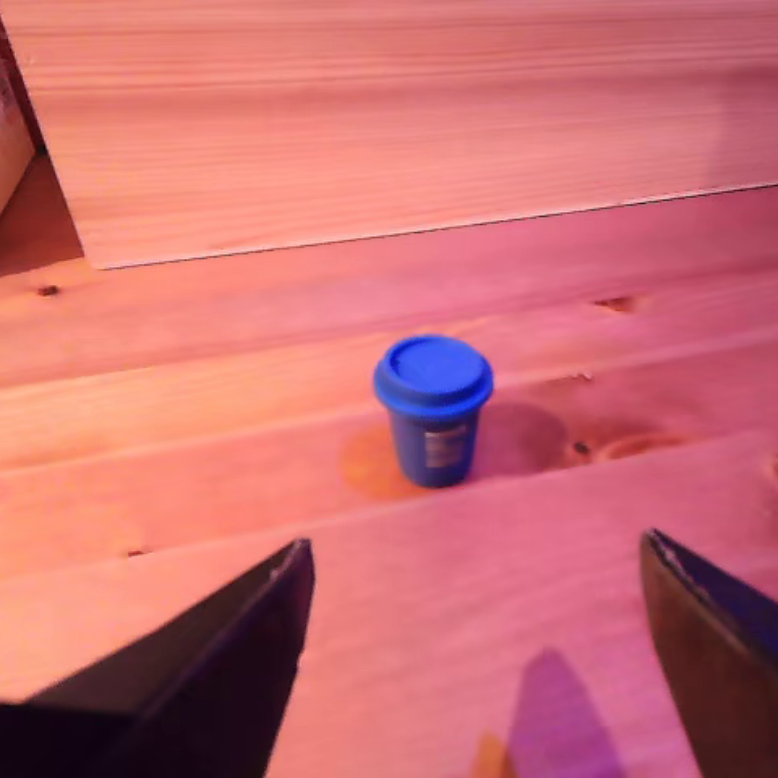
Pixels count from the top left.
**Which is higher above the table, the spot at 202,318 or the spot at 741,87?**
spot at 741,87

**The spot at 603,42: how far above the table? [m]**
0.084

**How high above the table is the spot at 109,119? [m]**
0.069

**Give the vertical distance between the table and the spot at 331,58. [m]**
0.086

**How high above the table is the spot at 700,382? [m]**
0.000

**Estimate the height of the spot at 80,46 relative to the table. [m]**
0.098

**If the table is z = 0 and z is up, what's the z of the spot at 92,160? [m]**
0.053

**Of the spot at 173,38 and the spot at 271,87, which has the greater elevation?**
spot at 173,38

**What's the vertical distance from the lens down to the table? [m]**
0.176

